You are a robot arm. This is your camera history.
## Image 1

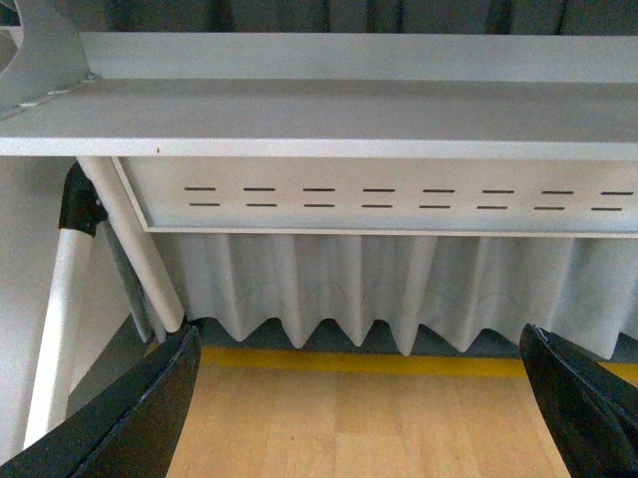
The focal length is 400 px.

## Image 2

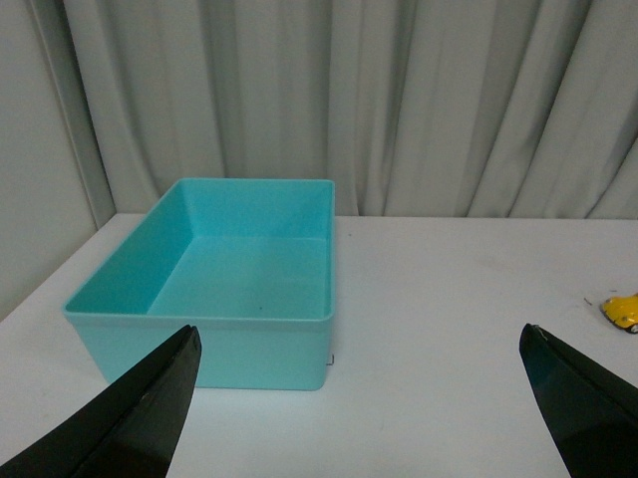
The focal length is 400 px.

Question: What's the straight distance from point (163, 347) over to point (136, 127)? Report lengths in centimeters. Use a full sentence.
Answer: Going straight from point (163, 347) to point (136, 127) covers 61.3 cm.

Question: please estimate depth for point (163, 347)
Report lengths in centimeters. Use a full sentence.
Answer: The distance from the camera to point (163, 347) is 8.8 cm.

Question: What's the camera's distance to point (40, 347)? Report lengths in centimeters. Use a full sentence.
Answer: Point (40, 347) has a depth from the camera of 42.7 cm.

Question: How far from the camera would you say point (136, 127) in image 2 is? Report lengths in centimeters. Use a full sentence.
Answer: Measured from the camera, point (136, 127) in image 2 is 61.1 cm away.

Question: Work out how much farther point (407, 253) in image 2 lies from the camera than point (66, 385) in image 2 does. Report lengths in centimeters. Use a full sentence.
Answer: The depth of point (407, 253) in image 2 exceeds that of point (66, 385) in image 2 by 21.2 cm.

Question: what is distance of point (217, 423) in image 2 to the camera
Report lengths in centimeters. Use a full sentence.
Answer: As far as I can tell, point (217, 423) in image 2 is 35.0 cm from the camera.

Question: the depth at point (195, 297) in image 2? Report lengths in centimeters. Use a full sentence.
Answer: Point (195, 297) in image 2 sits 49.7 cm from the camera.

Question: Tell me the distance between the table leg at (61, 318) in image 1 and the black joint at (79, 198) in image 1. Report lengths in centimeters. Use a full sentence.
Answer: The real-world distance between the table leg at (61, 318) in image 1 and the black joint at (79, 198) in image 1 is approximately 16.0 cm.

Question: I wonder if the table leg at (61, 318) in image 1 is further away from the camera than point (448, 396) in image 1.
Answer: No.

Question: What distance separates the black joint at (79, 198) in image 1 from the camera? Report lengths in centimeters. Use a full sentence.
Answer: Looking through the camera, the black joint at (79, 198) in image 1 is about 53.4 cm away.

